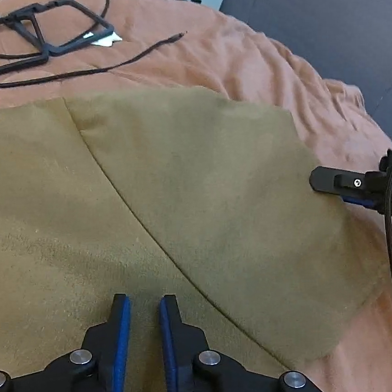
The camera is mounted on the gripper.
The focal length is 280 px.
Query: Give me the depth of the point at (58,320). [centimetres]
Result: The depth is 8.9 cm.
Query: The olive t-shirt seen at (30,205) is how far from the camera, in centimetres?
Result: Maybe 11.4 cm.
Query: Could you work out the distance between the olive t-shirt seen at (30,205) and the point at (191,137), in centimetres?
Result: roughly 10.7 cm
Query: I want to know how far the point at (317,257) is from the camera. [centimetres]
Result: I'd estimate 15.5 cm.
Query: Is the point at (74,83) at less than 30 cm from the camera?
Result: Yep
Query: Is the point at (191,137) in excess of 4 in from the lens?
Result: Yep
